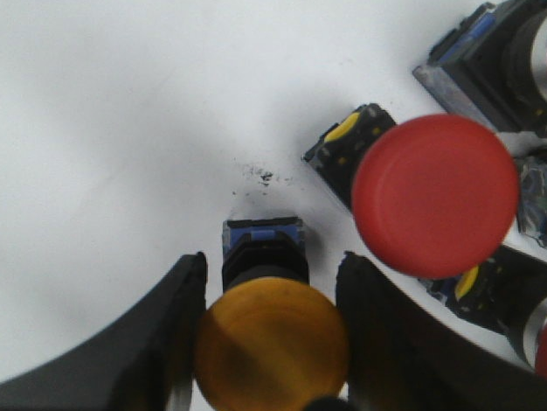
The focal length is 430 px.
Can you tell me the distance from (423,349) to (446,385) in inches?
0.45

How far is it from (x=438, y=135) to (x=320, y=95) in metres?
0.077

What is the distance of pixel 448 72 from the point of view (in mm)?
140

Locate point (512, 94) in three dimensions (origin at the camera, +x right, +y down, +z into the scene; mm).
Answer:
(73, -34, 130)

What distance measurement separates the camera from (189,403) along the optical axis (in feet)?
0.351

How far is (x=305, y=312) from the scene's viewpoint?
10.0 cm

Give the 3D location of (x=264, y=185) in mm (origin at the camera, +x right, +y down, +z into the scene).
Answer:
(-4, -8, 170)

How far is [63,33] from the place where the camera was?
153 millimetres

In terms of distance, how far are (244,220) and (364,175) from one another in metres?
0.071

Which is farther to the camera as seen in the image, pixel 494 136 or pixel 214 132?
pixel 214 132

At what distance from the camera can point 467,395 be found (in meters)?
0.060

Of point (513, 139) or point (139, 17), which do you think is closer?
point (139, 17)

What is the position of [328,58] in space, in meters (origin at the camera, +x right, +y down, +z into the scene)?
(0.021, -0.056, 0.161)

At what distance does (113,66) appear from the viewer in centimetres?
15.6

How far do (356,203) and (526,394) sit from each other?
4.9 cm

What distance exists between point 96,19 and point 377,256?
5.06 inches

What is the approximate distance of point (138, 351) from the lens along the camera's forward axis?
72 mm

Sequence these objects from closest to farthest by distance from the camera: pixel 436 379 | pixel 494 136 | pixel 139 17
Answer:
pixel 436 379, pixel 494 136, pixel 139 17

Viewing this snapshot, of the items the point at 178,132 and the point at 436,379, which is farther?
the point at 178,132

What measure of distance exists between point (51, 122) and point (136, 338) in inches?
4.48

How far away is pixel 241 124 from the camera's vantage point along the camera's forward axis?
16.4cm

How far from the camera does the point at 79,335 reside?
0.578 ft

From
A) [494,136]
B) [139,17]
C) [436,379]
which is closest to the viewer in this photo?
[436,379]
